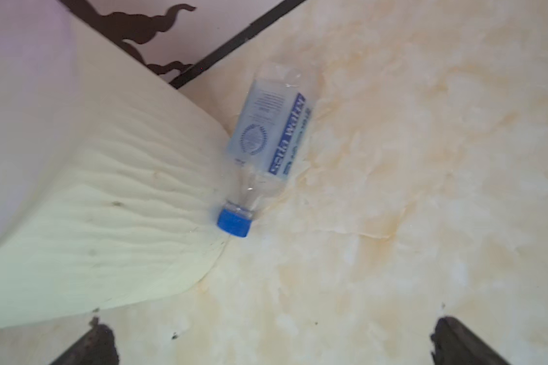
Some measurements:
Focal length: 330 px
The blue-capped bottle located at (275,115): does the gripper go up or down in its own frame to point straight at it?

down

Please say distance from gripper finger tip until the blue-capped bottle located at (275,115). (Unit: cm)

22.2 centimeters

